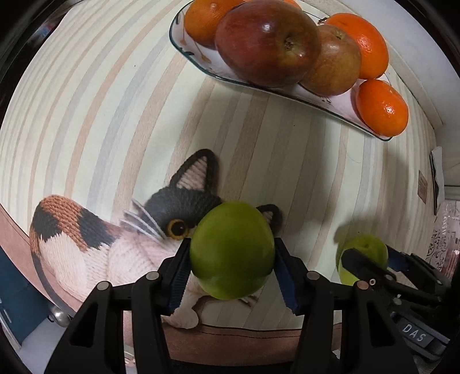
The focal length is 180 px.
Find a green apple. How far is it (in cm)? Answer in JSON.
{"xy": [232, 247], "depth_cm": 9.0}
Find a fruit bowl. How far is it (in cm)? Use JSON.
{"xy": [208, 60], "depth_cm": 10.9}
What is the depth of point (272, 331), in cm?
14.3
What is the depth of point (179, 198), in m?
0.127
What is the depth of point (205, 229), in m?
0.097
